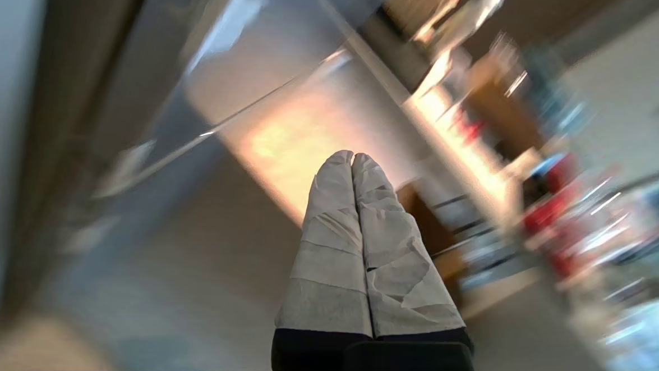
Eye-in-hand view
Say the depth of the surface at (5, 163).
Approximately 30.7 centimetres
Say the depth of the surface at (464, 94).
Approximately 112.3 centimetres
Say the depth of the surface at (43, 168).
Approximately 35.6 centimetres
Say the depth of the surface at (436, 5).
Approximately 98.4 centimetres
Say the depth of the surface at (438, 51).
Approximately 113.5 centimetres
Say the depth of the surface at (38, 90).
Approximately 28.1 centimetres
